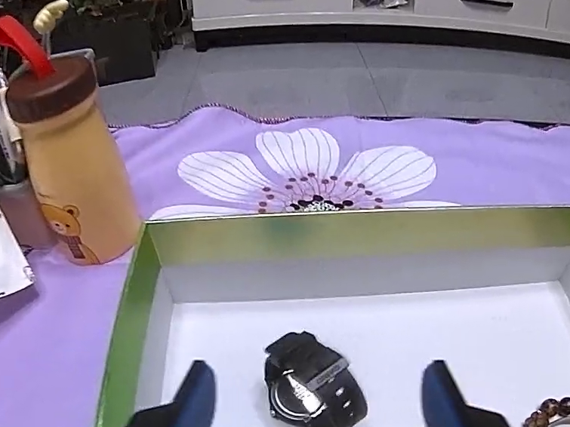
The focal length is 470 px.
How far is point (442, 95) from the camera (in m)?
1.435
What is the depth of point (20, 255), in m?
0.276
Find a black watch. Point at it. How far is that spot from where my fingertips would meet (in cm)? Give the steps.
Where the fingertips would meet: at (315, 371), depth ≈ 13.1 cm
Black watch: at (314, 390), depth ≈ 18.7 cm
Forward = object depth − fingertip depth = 18.7 − 13.1 = 5.6 cm
Right of the fingertips ≈ -0.1 cm
Down from the fingertips ≈ 2.3 cm
Distance = √(forward² + right² + down²) = √(5.6² + (-0.1)² + 2.3²) = 6.1 cm
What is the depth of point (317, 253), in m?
0.263
